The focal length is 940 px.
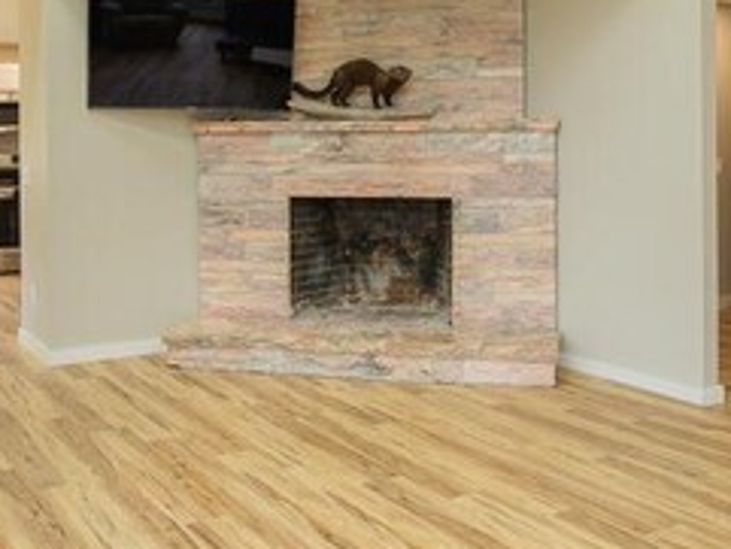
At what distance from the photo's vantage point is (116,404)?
4.84 meters

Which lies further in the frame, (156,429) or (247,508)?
(156,429)

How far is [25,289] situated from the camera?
6.34 m

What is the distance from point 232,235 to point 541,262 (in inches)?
73.7

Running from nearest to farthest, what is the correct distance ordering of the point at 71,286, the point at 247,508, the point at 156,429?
1. the point at 247,508
2. the point at 156,429
3. the point at 71,286

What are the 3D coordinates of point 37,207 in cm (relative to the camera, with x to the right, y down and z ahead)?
(-200, -42, 571)

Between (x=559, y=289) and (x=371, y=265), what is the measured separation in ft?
4.37

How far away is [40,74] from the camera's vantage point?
17.8ft

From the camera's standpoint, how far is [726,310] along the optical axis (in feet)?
23.2

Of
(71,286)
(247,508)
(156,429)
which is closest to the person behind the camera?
(247,508)

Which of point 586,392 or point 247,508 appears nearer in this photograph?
point 247,508

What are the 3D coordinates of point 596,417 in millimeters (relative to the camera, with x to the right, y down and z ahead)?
(1099, 658, 4602)

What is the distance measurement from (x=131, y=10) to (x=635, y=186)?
3027 mm

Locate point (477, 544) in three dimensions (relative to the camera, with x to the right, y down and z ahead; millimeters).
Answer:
(370, 870, 3236)

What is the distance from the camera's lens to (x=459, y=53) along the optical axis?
5.60m

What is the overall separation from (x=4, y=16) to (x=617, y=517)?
21.0 feet

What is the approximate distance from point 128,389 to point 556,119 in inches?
110

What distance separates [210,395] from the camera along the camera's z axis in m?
5.02

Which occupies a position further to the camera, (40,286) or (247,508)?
(40,286)

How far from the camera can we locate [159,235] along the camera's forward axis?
18.8 ft

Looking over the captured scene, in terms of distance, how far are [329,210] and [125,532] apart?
3125 millimetres

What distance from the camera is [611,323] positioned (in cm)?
520

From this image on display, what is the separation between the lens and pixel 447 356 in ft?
17.2
